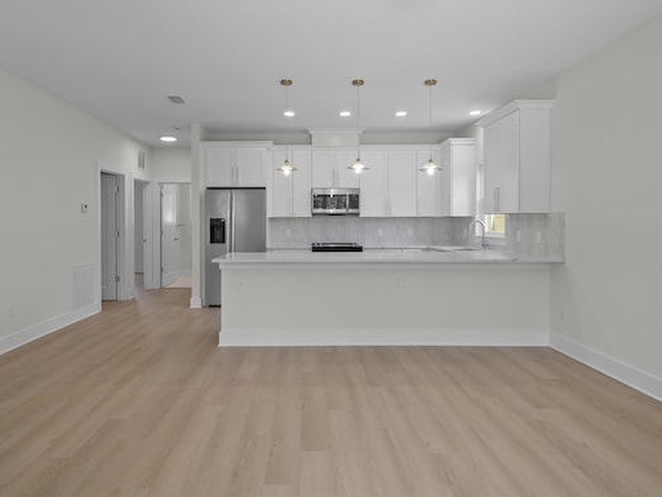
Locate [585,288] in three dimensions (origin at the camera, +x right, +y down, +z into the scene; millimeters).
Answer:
(2269, 352, 4085)

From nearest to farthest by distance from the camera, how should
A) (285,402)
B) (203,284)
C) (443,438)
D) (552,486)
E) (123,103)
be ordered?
(552,486), (443,438), (285,402), (123,103), (203,284)

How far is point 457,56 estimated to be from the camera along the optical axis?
3862 mm

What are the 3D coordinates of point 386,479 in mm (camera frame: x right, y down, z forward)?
(259, 1099, 2151)

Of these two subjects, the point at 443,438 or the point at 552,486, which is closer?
the point at 552,486

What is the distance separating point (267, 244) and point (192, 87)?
9.06 feet

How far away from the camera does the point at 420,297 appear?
457 centimetres

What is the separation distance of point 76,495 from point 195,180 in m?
4.94

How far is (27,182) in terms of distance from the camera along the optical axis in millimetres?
4357

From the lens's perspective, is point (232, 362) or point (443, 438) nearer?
point (443, 438)

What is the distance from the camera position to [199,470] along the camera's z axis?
7.15ft

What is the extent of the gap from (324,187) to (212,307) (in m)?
2.46

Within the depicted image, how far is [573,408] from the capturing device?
10.1 ft

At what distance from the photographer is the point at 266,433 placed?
8.50 feet

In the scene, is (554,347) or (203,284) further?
(203,284)

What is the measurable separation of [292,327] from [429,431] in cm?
211

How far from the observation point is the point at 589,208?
3.99 meters

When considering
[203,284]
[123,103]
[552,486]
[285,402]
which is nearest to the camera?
[552,486]

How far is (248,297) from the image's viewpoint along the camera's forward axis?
14.6 feet

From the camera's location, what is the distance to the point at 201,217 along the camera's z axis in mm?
6417

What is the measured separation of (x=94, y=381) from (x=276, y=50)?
121 inches

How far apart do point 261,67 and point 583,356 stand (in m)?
3.94

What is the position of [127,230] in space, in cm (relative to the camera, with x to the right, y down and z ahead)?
(-332, -30, 690)
